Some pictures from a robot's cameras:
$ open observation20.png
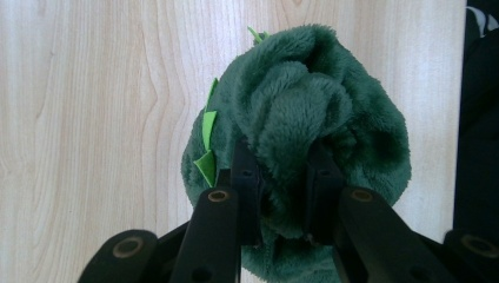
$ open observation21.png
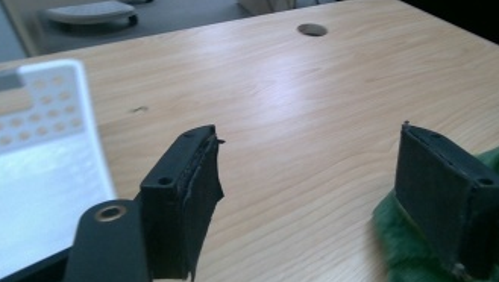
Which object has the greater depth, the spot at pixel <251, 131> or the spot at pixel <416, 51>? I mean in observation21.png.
the spot at pixel <416, 51>
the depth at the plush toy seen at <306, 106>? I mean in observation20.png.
about 81 millimetres
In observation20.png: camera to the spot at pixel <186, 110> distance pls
about 216 millimetres
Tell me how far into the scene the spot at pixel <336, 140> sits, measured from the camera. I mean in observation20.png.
about 104 millimetres
